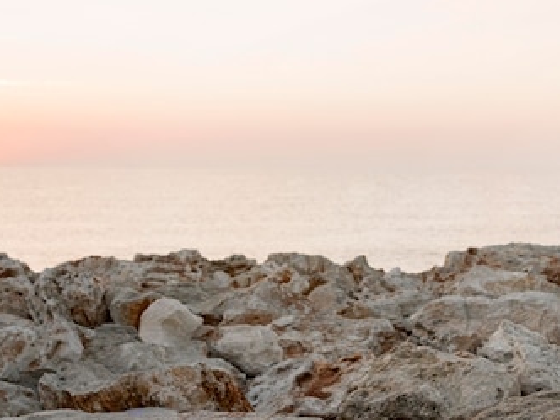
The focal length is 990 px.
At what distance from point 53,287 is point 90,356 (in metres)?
1.26

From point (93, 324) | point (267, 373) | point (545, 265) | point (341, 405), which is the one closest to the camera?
point (341, 405)

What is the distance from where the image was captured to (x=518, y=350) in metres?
6.32

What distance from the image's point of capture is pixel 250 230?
212ft

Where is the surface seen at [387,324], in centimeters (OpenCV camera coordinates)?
(88, 94, 810)

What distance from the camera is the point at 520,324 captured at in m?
7.49

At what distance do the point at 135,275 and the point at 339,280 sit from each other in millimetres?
2301

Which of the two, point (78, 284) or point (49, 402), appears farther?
point (78, 284)

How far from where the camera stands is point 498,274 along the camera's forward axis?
10.1m

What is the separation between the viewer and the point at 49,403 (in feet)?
21.2

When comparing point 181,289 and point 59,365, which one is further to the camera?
point 181,289

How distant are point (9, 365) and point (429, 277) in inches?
240

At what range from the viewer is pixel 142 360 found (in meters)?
7.41

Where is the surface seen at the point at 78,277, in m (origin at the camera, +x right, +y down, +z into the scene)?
(-1.79, 0.60, 9.01)

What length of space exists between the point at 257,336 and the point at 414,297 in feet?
8.15

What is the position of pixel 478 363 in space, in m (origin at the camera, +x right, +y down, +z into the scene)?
(1.16, 0.90, 5.73)

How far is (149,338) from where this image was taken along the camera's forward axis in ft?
27.2

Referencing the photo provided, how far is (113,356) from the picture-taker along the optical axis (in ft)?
24.9

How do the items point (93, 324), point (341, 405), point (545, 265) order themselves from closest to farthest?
point (341, 405), point (93, 324), point (545, 265)

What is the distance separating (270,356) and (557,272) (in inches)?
178

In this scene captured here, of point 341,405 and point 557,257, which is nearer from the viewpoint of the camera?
point 341,405

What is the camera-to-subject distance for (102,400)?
6.06m

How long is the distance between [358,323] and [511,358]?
2.07m
